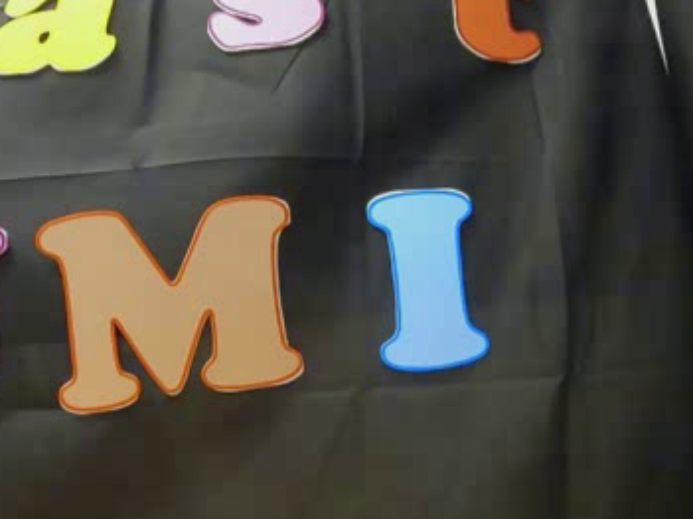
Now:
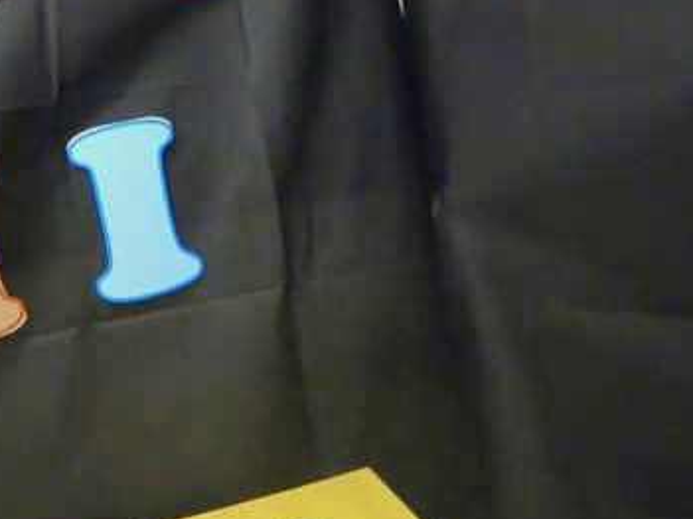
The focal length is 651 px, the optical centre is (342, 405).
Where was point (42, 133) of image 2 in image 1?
[344, 187]
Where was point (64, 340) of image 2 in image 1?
[338, 399]
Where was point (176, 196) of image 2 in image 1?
[470, 272]
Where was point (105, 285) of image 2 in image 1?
[389, 350]
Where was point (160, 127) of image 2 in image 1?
[460, 200]
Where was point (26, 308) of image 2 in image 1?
[305, 361]
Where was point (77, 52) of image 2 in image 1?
[381, 111]
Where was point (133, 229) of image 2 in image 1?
[424, 299]
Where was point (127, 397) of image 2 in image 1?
[396, 465]
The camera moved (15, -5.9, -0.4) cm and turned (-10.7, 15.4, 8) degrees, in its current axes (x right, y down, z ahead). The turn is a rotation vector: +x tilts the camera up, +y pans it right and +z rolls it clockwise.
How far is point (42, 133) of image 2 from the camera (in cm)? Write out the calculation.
Same point in image 1: (344, 187)
Lens distortion: too large to triangulate
Estimated depth ~ 82.2 cm
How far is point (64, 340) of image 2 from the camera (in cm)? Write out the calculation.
Same point in image 1: (338, 399)
Lens distortion: too large to triangulate
Estimated depth ~ 89.9 cm
